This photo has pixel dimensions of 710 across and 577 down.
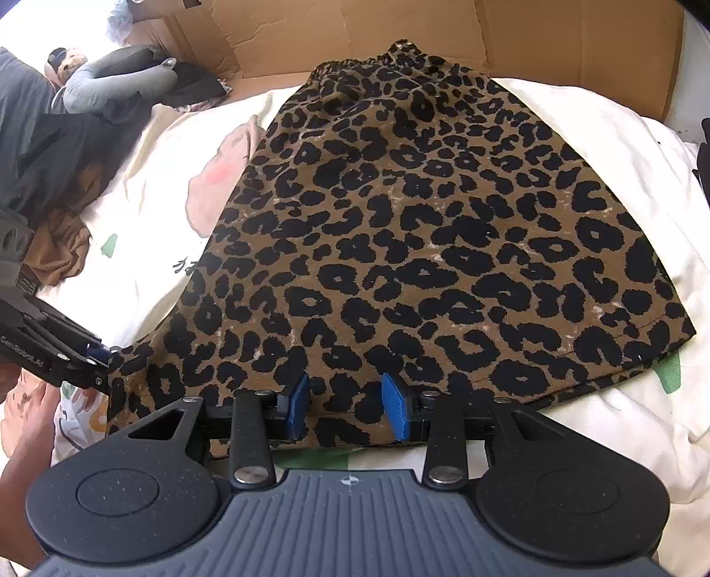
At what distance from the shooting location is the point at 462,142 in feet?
0.817

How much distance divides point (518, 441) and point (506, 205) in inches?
7.37

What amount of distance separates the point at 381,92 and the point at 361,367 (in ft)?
0.907

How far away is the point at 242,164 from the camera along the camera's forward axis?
1.088ft

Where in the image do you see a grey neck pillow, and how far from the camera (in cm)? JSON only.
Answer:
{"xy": [120, 76], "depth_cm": 41.7}

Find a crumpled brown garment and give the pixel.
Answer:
(67, 248)

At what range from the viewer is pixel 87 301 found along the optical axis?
324 millimetres

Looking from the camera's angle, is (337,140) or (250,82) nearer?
(337,140)

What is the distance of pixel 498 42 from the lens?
0.927 feet

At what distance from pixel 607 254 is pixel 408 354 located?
14.5 cm

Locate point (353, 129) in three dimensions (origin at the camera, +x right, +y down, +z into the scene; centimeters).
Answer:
(-0.3, -15.5, 26.5)

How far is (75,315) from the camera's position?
0.321 meters

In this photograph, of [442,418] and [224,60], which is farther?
[224,60]

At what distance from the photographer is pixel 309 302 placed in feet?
0.675

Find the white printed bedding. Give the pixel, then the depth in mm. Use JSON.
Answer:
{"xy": [621, 422], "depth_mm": 125}

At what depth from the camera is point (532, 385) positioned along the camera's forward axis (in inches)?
5.87

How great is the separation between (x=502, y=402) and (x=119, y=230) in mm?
485

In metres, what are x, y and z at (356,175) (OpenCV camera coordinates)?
(0.000, -0.108, 0.263)

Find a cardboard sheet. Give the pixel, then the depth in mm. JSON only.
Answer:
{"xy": [443, 40], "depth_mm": 323}

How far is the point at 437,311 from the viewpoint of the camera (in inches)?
7.45

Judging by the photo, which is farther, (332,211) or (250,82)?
(250,82)
